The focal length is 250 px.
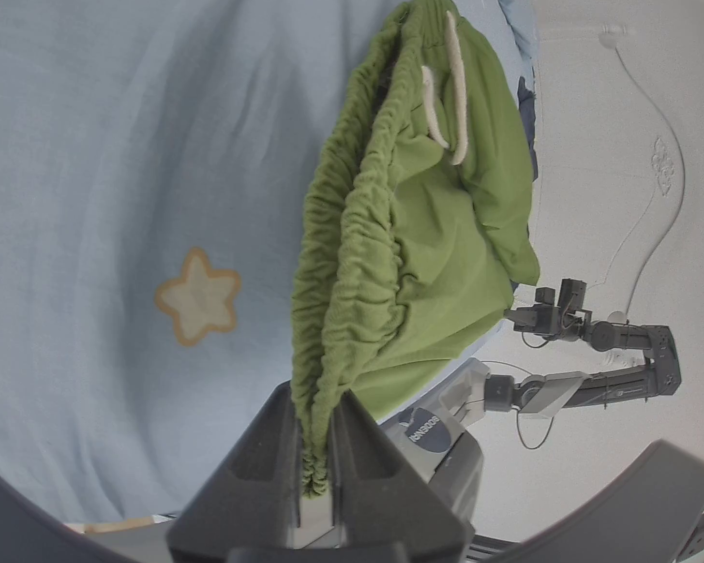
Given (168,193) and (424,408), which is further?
(424,408)

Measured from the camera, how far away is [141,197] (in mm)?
61

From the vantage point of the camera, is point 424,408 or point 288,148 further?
point 424,408

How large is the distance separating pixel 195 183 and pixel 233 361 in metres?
0.079

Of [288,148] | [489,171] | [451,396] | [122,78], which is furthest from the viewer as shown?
[451,396]

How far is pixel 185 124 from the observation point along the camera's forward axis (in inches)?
2.53

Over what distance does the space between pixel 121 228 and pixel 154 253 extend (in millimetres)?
14

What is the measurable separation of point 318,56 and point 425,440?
1.220ft

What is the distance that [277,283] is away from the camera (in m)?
0.114

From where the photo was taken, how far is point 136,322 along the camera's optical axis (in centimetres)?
7.0

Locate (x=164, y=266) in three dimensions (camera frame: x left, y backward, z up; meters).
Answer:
(0.066, -0.074, 0.004)

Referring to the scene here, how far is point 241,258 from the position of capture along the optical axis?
0.097 meters

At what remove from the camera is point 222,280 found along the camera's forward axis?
0.304 feet

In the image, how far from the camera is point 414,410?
0.329 meters

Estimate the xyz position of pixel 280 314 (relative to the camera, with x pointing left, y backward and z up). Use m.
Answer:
(0.034, -0.120, -0.016)

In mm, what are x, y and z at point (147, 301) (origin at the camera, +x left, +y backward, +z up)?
(72, -71, -9)

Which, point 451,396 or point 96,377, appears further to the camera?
point 451,396

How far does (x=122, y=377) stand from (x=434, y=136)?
0.191m

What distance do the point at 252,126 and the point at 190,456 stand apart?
159mm

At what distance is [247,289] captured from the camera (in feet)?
0.337

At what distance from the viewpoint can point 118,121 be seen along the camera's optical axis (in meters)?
0.048

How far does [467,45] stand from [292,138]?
0.512 feet

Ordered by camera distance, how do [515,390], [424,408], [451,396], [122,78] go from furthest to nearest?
1. [515,390]
2. [451,396]
3. [424,408]
4. [122,78]
